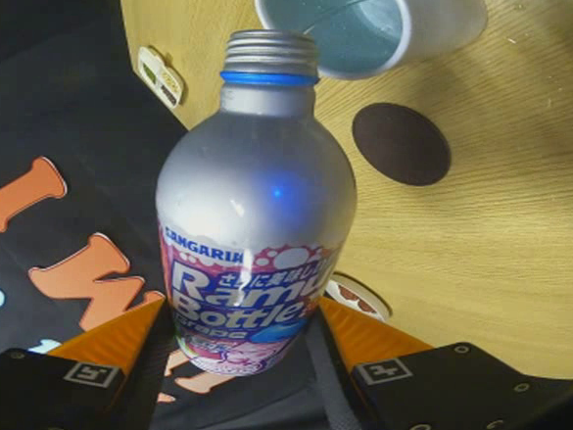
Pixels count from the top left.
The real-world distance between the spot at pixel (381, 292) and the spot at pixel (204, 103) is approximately 15.2 inches.
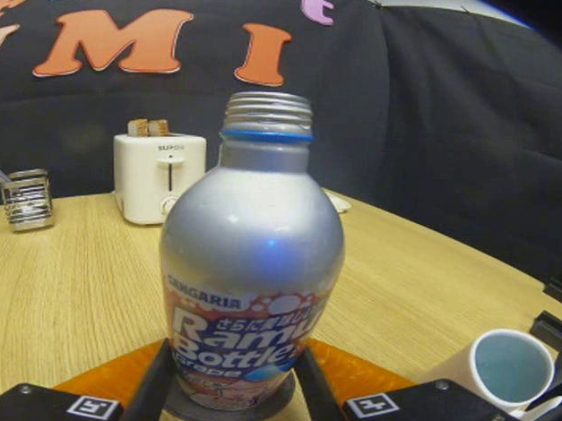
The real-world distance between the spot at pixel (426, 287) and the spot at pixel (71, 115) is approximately 25.9 inches.
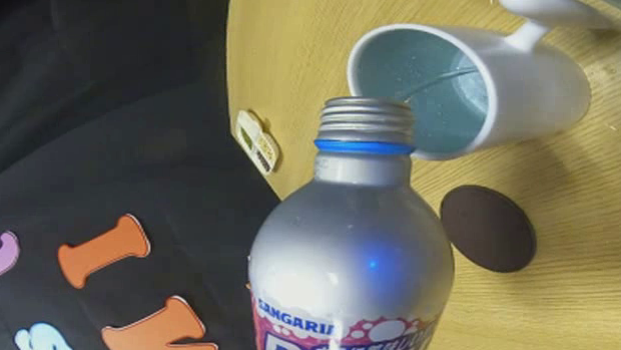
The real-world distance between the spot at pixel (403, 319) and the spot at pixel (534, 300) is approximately 7.4 inches.
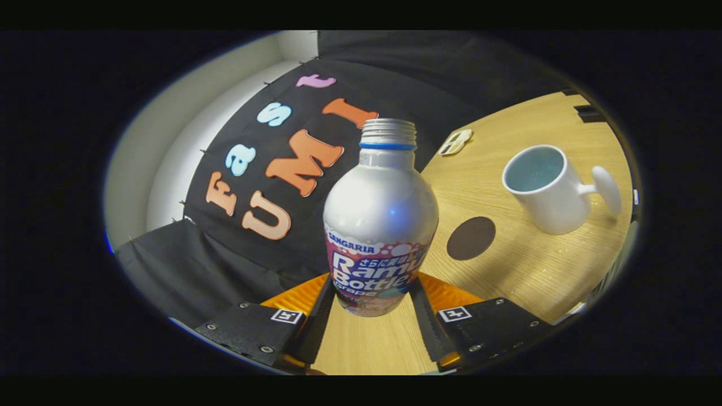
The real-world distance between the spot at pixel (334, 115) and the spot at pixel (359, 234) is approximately 28.6 inches.
